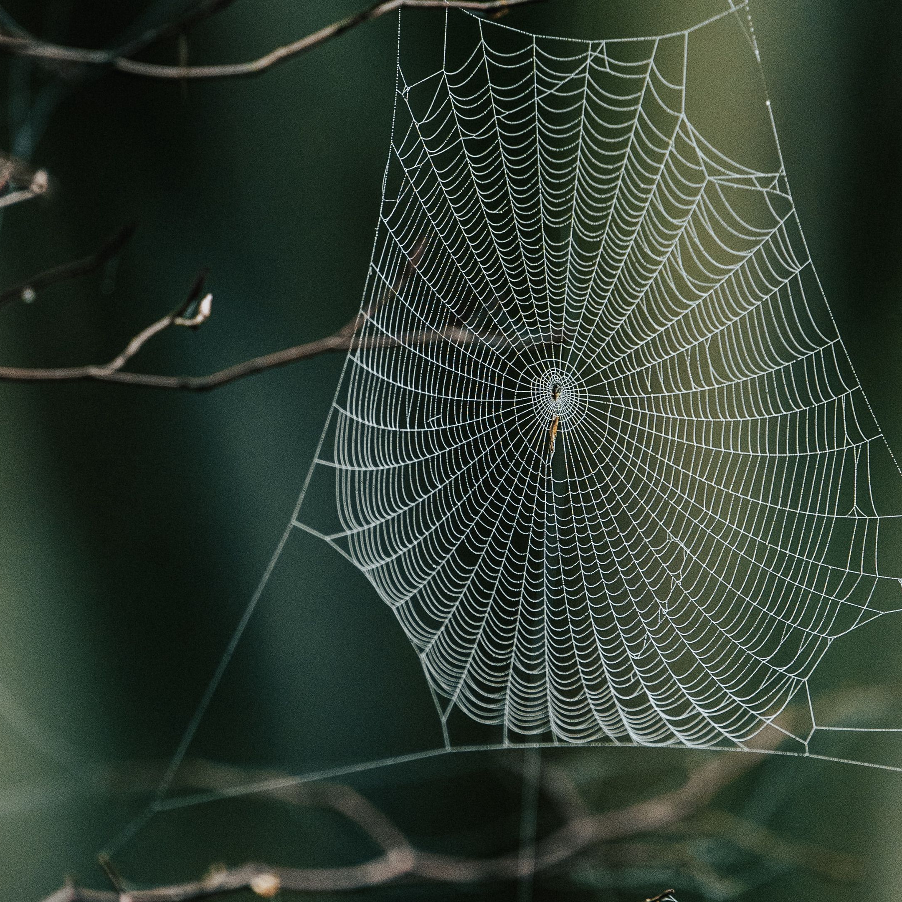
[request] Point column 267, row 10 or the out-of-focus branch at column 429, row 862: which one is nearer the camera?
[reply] the out-of-focus branch at column 429, row 862
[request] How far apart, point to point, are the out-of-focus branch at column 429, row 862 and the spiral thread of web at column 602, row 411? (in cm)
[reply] 16.7 centimeters
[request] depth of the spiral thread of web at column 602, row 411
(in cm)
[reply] 43.6 centimeters
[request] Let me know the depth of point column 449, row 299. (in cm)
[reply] 38.4 centimeters
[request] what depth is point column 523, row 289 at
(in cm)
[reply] 40.8 centimeters
